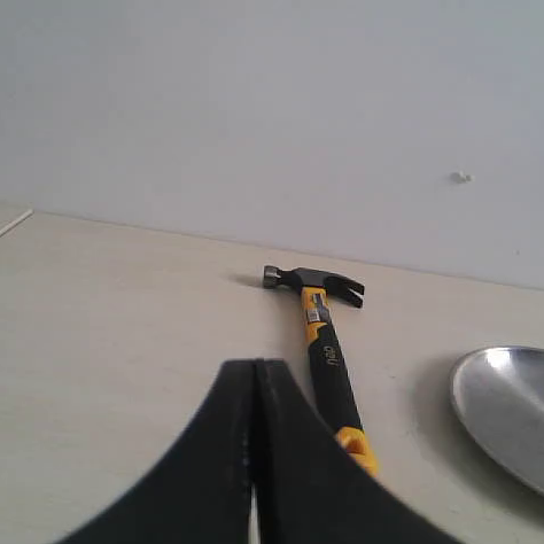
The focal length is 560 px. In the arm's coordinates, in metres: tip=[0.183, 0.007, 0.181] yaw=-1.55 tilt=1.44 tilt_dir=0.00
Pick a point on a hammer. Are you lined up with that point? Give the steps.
Hammer: pixel (321, 357)
Where the gripper would land if lowered straight down: below the picture
Error right in the picture ~ 0.078 m
Error up in the picture ~ 0.278 m
Picture right, in the arm's axes = (cos(yaw), sin(yaw)) = (cos(-1.55), sin(-1.55)) = (0.021, -1.000)
Picture up, in the arm's axes = (-sin(yaw), cos(yaw)) = (1.000, 0.021)
Move = error right * picture right + error up * picture up = 0.078 * (0.021, -1.000) + 0.278 * (1.000, 0.021) = (0.280, -0.072) m
Goal = tip + move = (0.183, 0.007) + (0.280, -0.072) = (0.463, -0.065) m
Distance to move = sqrt(0.280**2 + (-0.072)**2) = 0.289 m
Lined up (within 0.02 m)? 0.289 >= 0.02, so no
